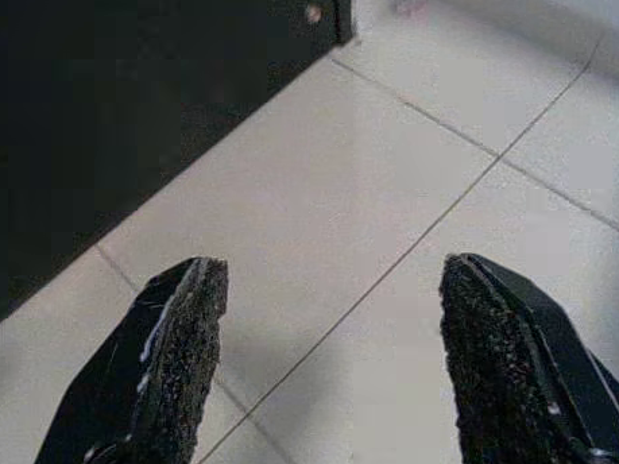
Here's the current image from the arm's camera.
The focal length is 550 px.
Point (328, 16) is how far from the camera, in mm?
1017 millimetres
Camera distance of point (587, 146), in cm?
93.6 centimetres
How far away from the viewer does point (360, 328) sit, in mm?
827 millimetres
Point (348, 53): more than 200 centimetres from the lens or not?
no
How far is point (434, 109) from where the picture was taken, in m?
1.001 metres
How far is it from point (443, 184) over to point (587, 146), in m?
0.250 metres
